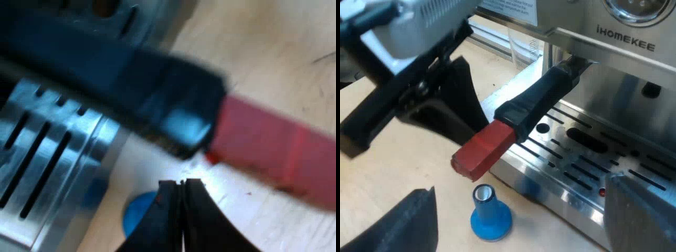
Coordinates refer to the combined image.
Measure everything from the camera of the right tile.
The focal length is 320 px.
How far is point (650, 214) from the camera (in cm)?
8.2
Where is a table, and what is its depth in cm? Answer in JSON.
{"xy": [403, 168], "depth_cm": 46.5}
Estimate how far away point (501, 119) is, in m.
0.24
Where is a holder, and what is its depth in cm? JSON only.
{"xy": [542, 97], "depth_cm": 25.0}
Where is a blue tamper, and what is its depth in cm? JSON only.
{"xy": [489, 212], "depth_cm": 35.2}
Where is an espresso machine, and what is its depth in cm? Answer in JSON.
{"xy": [624, 105], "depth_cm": 38.2}
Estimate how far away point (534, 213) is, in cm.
39.8
